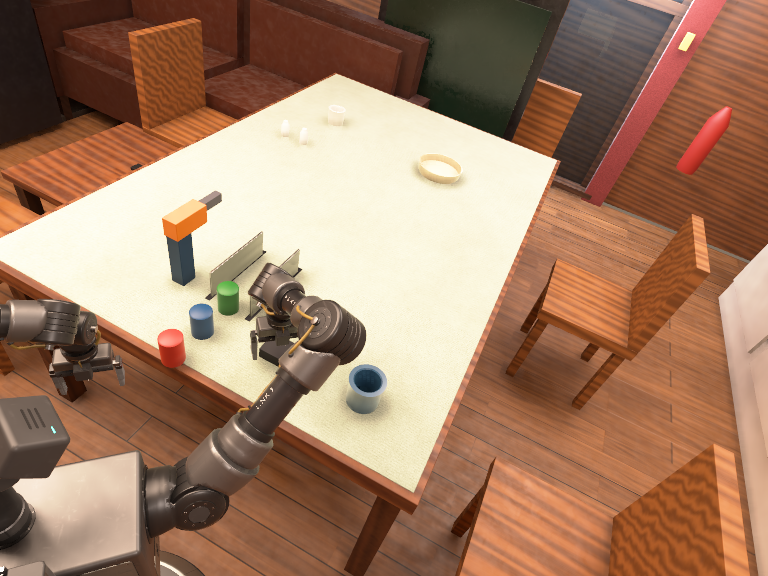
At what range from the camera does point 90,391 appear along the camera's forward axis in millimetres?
1960

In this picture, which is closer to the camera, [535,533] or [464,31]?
[535,533]

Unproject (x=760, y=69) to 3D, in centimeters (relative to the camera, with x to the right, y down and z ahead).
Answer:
(251.0, -145.7, 317.7)

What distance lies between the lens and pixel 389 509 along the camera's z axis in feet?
4.168

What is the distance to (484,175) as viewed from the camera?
7.628ft

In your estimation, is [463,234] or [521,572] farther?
[463,234]

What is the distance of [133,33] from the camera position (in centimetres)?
224.1

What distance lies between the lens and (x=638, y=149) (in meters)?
3.758

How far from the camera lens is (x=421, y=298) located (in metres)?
1.602

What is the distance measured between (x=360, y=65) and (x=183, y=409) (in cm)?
220.0

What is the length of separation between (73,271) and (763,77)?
162.35 inches

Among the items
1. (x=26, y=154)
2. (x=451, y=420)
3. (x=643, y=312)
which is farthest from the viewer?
(x=26, y=154)

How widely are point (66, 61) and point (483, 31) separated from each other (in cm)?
261.7

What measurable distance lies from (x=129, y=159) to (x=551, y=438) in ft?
8.077

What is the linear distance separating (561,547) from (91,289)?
5.051 feet

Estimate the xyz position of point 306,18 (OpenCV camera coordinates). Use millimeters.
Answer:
(-472, -1643, 2905)

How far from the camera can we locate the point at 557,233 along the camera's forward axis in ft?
11.753

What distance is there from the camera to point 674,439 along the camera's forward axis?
7.854 ft

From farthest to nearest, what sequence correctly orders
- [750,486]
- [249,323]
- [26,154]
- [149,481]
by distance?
[26,154]
[750,486]
[249,323]
[149,481]

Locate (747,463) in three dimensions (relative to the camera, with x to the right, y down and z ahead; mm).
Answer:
(1781, 860, 2334)

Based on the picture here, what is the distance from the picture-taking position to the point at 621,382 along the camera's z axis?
260.4 centimetres

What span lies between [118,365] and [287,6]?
2.692 m

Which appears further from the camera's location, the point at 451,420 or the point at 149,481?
the point at 451,420
